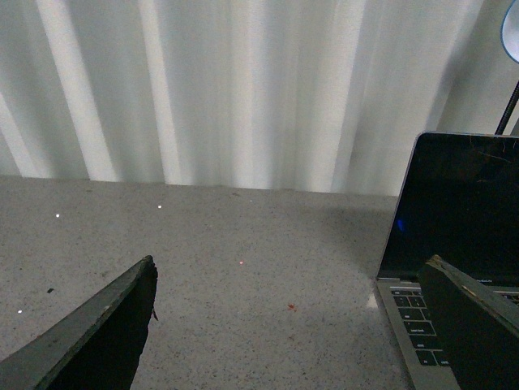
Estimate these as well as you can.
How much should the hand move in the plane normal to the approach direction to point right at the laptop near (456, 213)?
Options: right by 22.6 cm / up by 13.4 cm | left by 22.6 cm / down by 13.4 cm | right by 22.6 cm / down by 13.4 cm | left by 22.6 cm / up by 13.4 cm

right by 22.6 cm / down by 13.4 cm

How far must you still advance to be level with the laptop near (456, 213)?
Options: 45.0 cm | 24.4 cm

24.4 cm

